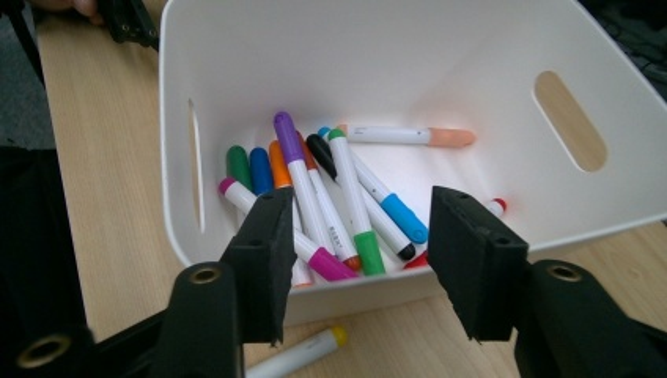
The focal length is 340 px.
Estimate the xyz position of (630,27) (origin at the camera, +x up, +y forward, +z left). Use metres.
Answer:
(0.782, 1.649, -1.439)

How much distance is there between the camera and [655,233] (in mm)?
326

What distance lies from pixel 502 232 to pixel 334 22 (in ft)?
0.657

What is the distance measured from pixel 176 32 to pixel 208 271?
0.525 ft

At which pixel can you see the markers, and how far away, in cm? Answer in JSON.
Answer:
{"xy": [315, 189], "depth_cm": 27.5}

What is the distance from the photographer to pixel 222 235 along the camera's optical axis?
0.246 metres

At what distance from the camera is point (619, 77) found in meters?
0.205

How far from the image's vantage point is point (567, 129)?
37.6cm

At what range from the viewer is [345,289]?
0.417 ft

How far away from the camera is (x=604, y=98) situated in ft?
0.699

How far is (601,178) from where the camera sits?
0.721ft

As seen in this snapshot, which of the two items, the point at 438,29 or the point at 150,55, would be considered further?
the point at 150,55

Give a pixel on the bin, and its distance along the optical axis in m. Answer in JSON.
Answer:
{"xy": [394, 63], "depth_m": 0.276}

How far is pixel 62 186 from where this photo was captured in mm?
338

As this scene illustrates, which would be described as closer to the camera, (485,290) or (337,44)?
(485,290)

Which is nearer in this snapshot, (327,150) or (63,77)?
(327,150)

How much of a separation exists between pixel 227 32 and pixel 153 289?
0.607 ft

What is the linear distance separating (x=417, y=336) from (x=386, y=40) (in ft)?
0.728

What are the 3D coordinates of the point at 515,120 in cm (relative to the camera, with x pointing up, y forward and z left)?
(5.7, 28.2, -15.1)
